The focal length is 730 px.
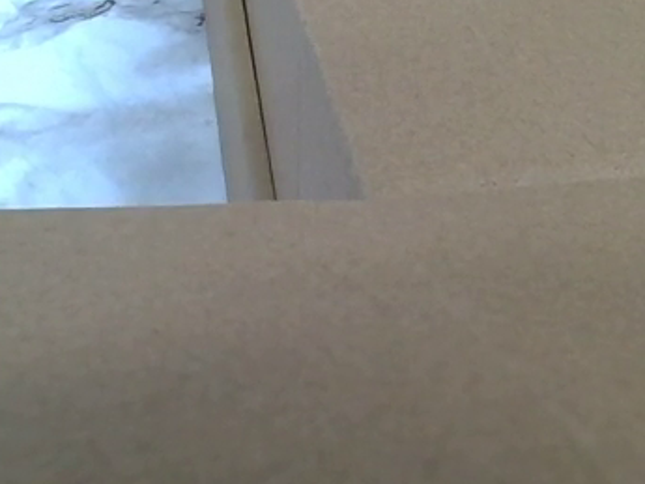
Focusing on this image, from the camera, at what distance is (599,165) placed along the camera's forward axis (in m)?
0.099

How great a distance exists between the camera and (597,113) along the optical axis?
107mm

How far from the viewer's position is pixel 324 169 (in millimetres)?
108

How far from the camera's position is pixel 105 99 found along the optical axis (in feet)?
0.753

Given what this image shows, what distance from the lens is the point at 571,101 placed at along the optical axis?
10.8 centimetres

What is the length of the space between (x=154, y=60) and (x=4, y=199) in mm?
64

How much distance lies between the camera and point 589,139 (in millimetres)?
102

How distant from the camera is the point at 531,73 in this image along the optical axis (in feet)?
0.364

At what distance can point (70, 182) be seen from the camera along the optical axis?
220 mm

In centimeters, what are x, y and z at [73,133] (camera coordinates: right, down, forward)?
(-7.6, -3.3, 22.4)

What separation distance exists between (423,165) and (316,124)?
0.022 m

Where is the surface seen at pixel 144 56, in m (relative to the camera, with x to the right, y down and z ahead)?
(-0.057, -0.060, 0.236)

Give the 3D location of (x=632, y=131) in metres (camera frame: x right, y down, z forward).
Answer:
(0.045, -0.016, 0.105)

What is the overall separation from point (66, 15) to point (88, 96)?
1.18 inches

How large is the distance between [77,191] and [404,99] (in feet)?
0.471

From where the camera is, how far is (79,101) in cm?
22.8
